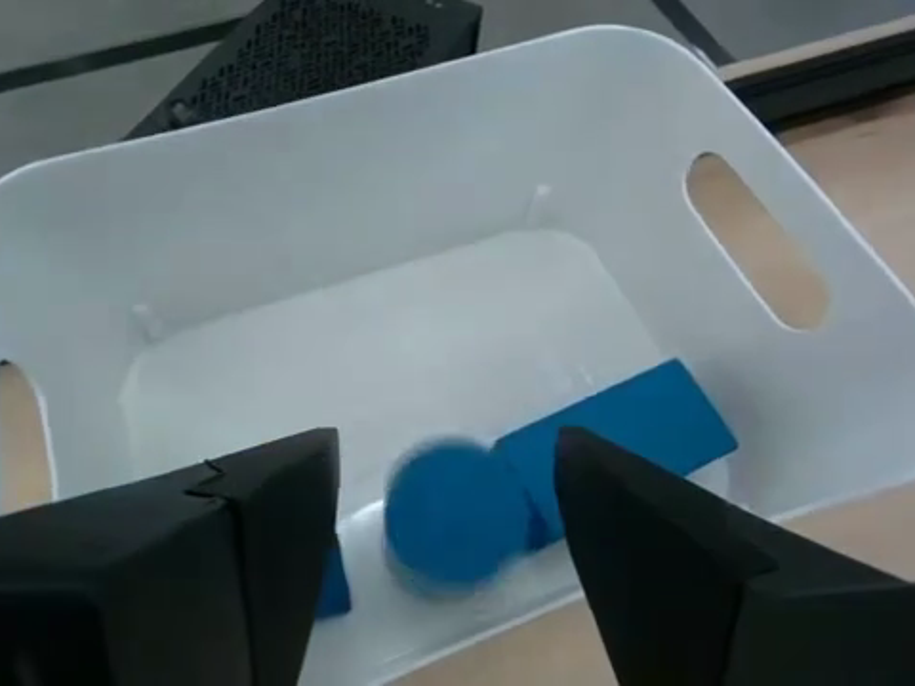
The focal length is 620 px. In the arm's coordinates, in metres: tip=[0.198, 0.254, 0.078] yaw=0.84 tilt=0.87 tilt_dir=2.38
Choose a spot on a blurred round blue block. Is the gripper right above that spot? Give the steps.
Blurred round blue block: pixel (445, 513)
Spot straight below the gripper: (434, 498)
Gap right in the picture ~ 0.003 m
Gap up in the picture ~ -0.003 m
Picture right, in the arm's axes = (cos(yaw), sin(yaw)) = (cos(0.84), sin(0.84)) = (0.667, 0.745)
Picture up, in the arm's axes = (-sin(yaw), cos(yaw)) = (-0.745, 0.667)
Move = gap right * picture right + gap up * picture up = 0.003 * (0.667, 0.745) + (-0.003) * (-0.745, 0.667) = (0.004, 0.000) m
Goal = tip + move = (0.198, 0.254) + (0.004, 0.000) = (0.202, 0.254) m
Length of the move = sqrt(0.004**2 + 0.000**2) = 0.004 m
Lined up (within 0.02 m)? 0.004 < 0.02, so yes
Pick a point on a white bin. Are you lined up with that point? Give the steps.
White bin: pixel (61, 229)
Spot straight below the gripper: (434, 498)
Gap right in the picture ~ -0.094 m
Gap up in the picture ~ 0.069 m
Picture right, in the arm's axes = (cos(yaw), sin(yaw)) = (cos(0.84), sin(0.84)) = (0.667, 0.745)
Picture up, in the arm's axes = (-sin(yaw), cos(yaw)) = (-0.745, 0.667)
Move = gap right * picture right + gap up * picture up = -0.094 * (0.667, 0.745) + 0.069 * (-0.745, 0.667) = (-0.114, -0.024) m
Goal = tip + move = (0.198, 0.254) + (-0.114, -0.024) = (0.084, 0.230) m
Length of the move = sqrt((-0.114)**2 + (-0.024)**2) = 0.116 m
Lined up (within 0.02 m)? 0.116 >= 0.02, so no
